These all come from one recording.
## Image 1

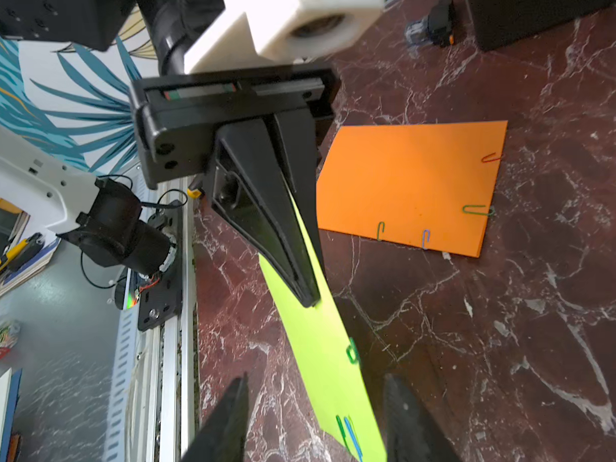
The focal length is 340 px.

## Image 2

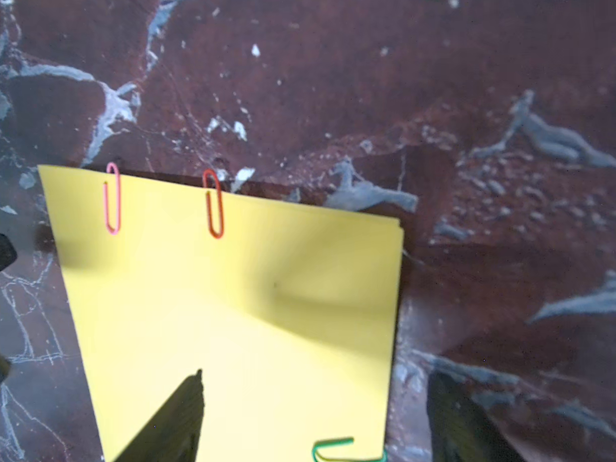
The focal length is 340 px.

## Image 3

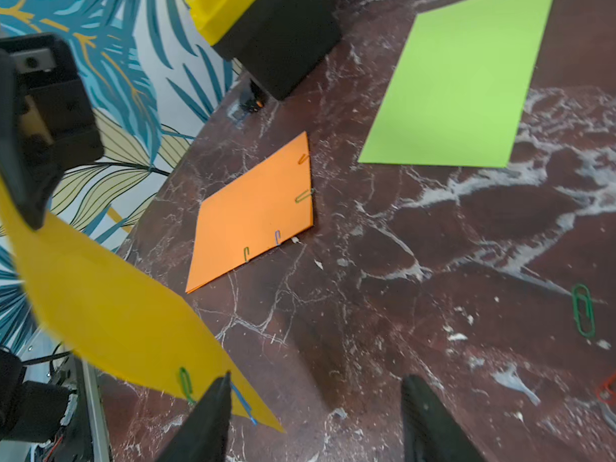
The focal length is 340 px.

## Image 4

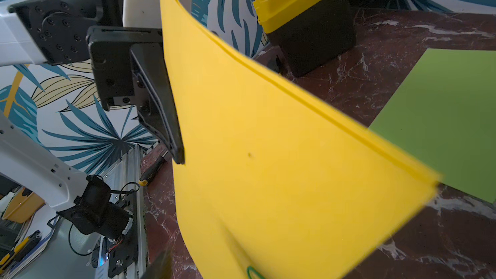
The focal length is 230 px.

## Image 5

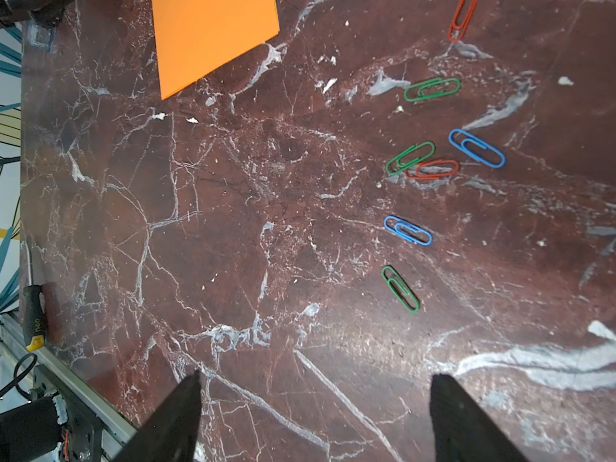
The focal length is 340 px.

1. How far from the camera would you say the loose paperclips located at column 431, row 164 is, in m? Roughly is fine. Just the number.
0.18
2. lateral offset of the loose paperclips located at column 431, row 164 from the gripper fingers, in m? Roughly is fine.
0.06 right
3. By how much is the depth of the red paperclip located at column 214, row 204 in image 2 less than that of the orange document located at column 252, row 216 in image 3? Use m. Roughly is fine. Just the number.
0.33
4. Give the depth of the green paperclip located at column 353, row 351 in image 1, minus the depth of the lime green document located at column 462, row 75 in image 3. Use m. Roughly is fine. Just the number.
-0.21
